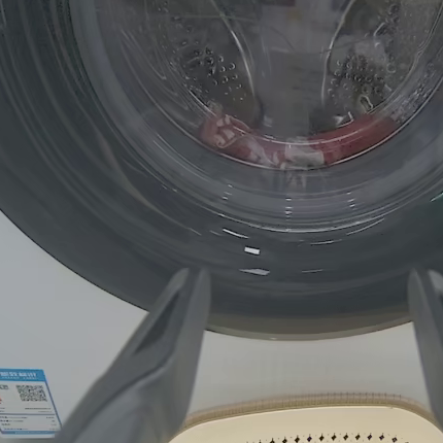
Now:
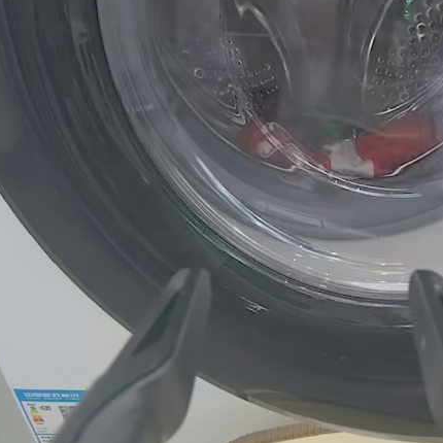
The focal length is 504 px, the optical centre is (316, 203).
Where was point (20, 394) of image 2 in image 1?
out of view
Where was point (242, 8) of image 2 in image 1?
[205, 9]
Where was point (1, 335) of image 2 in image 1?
out of view
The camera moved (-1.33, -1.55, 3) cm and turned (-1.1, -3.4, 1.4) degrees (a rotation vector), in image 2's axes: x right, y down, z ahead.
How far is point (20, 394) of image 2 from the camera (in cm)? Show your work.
Match in image 1: out of view, so can't triangulate
Depth ≈ 43.7 cm
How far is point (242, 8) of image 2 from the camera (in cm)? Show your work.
Match in image 1: (205, 9)
Lens distortion: small
With the camera's turn undone = (205, 9) rotated by (1.1, 3.4, -1.4) degrees = (230, 3)
Parallax in x = 230 - 242 = -12 px
Pixels from centre = 230 - 316 = -86 px
Depth = (focal length * move right - pixels from centre * move ahead) / parallax = (504 * (-1.33) - (-86) * 3) / (-12) = (-670.32 - (-258)) / (-12) = -412.32 / (-12) = 34.4 cm
